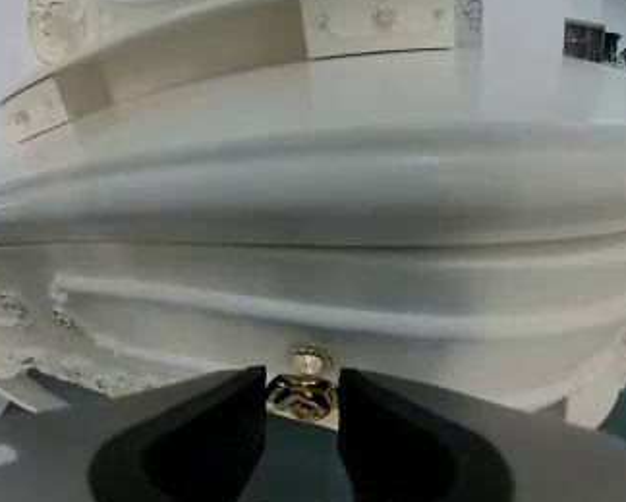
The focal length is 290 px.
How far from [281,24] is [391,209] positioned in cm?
36.4

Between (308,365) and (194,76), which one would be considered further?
(194,76)

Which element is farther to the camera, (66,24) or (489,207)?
(66,24)

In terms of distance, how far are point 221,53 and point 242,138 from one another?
1.260ft

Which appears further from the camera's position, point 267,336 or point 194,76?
point 194,76

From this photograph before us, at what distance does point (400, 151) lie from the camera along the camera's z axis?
2.41 inches

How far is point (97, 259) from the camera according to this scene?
0.374 ft

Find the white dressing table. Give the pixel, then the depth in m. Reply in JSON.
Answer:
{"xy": [333, 194], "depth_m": 0.066}

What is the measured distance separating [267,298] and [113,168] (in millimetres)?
69

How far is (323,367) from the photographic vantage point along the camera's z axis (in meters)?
0.116

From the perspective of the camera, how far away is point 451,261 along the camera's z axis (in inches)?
3.63

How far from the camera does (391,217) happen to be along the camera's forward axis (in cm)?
6.7

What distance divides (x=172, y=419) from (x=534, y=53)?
0.600 meters

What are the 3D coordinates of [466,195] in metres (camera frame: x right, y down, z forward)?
(0.035, -0.012, 0.061)

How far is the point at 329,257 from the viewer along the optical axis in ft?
0.312

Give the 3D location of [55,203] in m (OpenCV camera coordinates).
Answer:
(-0.097, -0.016, 0.088)

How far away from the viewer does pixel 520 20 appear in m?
0.313

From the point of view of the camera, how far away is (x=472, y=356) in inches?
4.11
